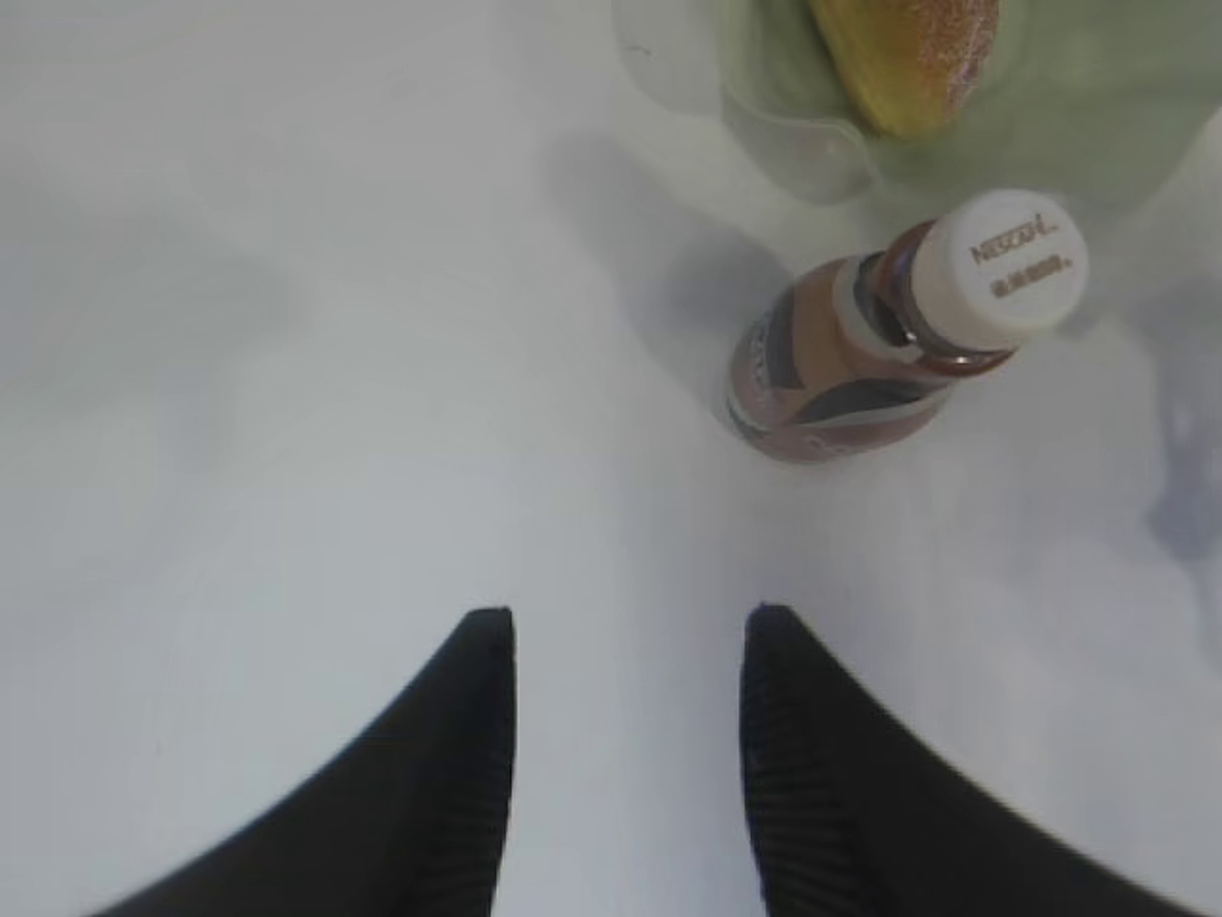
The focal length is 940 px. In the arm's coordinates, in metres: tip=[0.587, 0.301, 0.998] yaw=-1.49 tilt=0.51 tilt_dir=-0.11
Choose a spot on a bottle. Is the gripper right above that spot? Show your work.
Bottle: at (850, 363)
Spot straight below the gripper: (556, 594)
Offset right in the picture: about 0.073 m
Offset up in the picture: about 0.065 m
Picture right, in the arm's axes = (cos(yaw), sin(yaw)) = (cos(-1.49), sin(-1.49)) = (0.081, -0.997)
Picture up, in the arm's axes = (-sin(yaw), cos(yaw)) = (0.997, 0.081)
Move = offset right * picture right + offset up * picture up = 0.073 * (0.081, -0.997) + 0.065 * (0.997, 0.081) = (0.071, -0.068) m
Goal = tip + move = (0.587, 0.301) + (0.071, -0.068) = (0.658, 0.233) m
Length of the move = sqrt(0.071^2 + (-0.068)^2) = 0.098 m
Lined up (within 0.02 m)? 0.098 >= 0.02, so no
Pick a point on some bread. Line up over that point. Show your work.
Bread: at (909, 58)
Spot straight below the gripper: (556, 594)
Offset right in the picture: about 0.116 m
Offset up in the picture: about 0.183 m
Picture right, in the arm's axes = (cos(yaw), sin(yaw)) = (cos(-1.49), sin(-1.49)) = (0.081, -0.997)
Picture up, in the arm's axes = (-sin(yaw), cos(yaw)) = (0.997, 0.081)
Move = offset right * picture right + offset up * picture up = 0.116 * (0.081, -0.997) + 0.183 * (0.997, 0.081) = (0.192, -0.101) m
Goal = tip + move = (0.587, 0.301) + (0.192, -0.101) = (0.779, 0.200) m
Length of the move = sqrt(0.192^2 + (-0.101)^2) = 0.217 m
Lined up before moving (within 0.02 m)? 0.217 >= 0.02, so no
